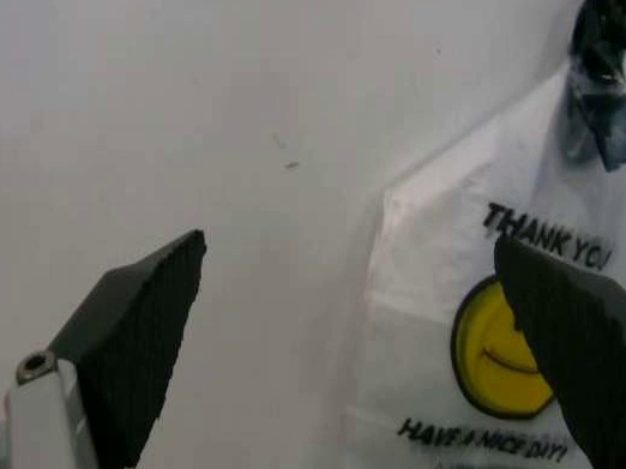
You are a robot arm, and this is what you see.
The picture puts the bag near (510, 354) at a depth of 35.5 cm.
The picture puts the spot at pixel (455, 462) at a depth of 36.7 cm.
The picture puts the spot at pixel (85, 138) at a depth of 33.0 cm.
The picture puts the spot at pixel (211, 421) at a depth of 40.2 cm.
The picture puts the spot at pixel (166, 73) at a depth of 32.6 cm.
